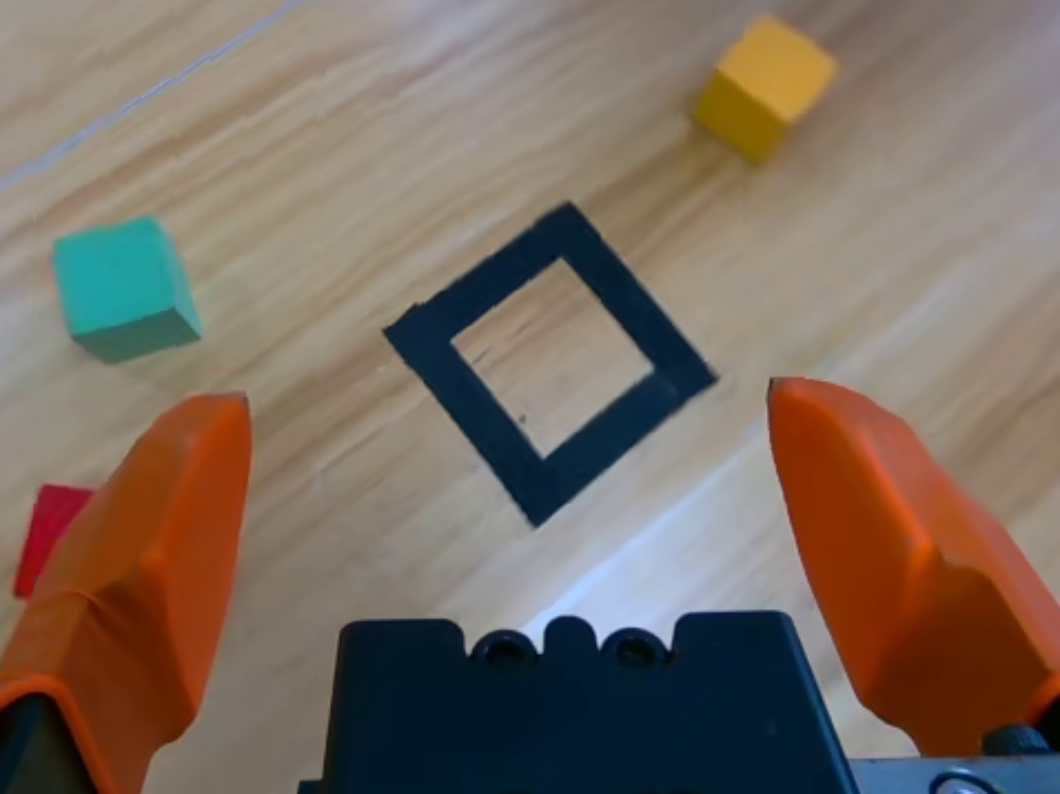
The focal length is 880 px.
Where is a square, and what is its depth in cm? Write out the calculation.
Location: (539, 482)
Edges: (478, 266), (626, 452)
Apparent size = sqrt((626 - 478)**2 + (452 - 266)**2) = 238 px
Actual size ~ 10.0 cm
Depth = focal length * actual size / apparent size = 880 * 10.0 / 238 = 37.0 cm
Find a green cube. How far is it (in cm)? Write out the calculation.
Location: (120, 278)
Edges: (109, 227), (141, 354)
Apparent size = sqrt((141 - 109)**2 + (354 - 227)**2) = 131 px
Actual size ~ 5.2 cm
Depth = focal length * actual size / apparent size = 880 * 5.2 / 131 = 34.9 cm
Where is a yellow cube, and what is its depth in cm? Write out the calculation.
Location: (772, 78)
Edges: (723, 58), (801, 116)
Apparent size = sqrt((801 - 723)**2 + (116 - 58)**2) = 97 px
Actual size ~ 4.1 cm
Depth = focal length * actual size / apparent size = 880 * 4.1 / 97 = 37.2 cm
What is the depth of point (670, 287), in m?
0.38
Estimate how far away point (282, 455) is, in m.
0.35
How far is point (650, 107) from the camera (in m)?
0.40
